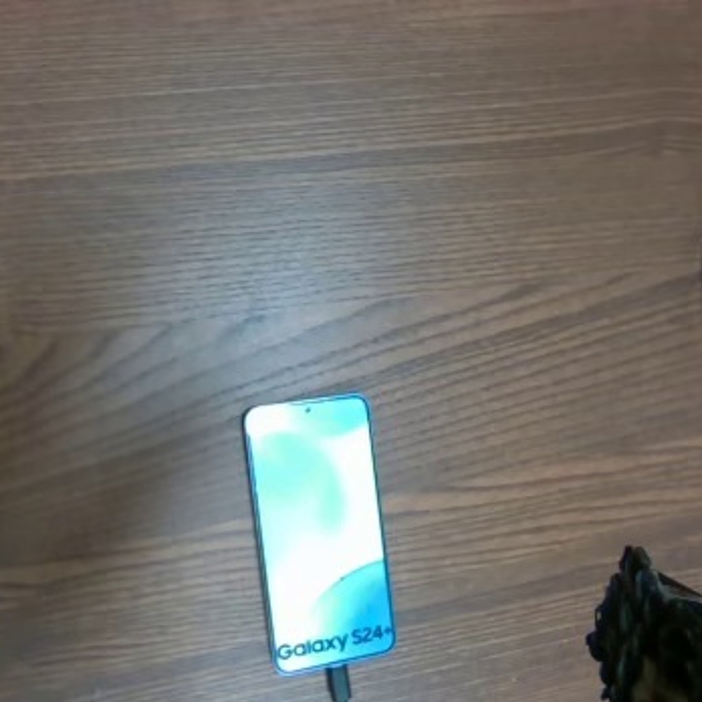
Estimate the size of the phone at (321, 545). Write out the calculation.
True span ≈ 15.9 cm
Endpoints: (305, 399), (335, 664)
Apparent span = √((335 − 305)² + (664 − 399)²) = 267 px
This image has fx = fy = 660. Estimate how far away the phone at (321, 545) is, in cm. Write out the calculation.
Depth = focal length × true span ÷ apparent span = 660 × 15.9 ÷ 267 = 39.3 cm
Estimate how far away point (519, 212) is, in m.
0.43
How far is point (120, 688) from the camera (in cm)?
37.2
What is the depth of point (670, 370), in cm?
45.3
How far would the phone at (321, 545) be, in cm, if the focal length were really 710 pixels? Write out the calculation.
Depth = focal length × true span ÷ apparent span = 710 × 15.9 ÷ 267 = 42.3 cm
